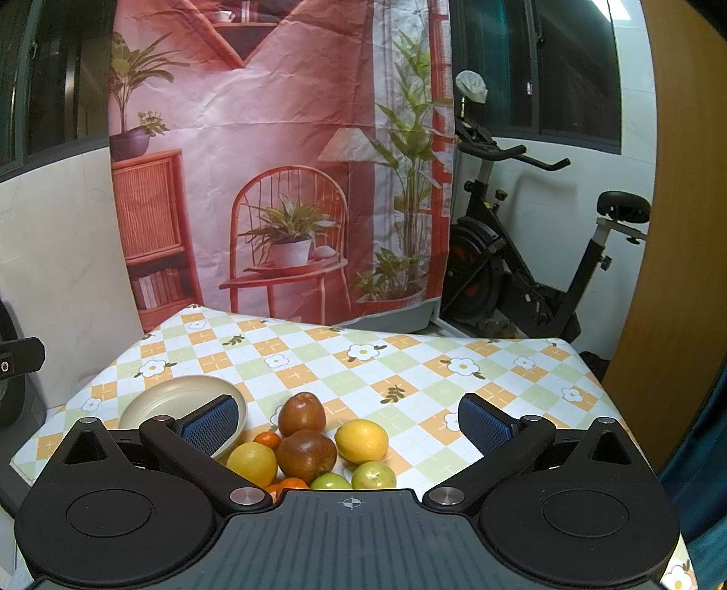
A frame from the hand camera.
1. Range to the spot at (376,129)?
About 1.06 m from the camera.
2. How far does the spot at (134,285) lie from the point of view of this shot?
Looks like 0.85 m.
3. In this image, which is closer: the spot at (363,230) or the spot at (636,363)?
The spot at (636,363), I think.
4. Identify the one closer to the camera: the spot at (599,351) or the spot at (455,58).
The spot at (599,351), I think.
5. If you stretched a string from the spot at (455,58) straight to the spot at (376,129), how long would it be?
I get 1.14 m.
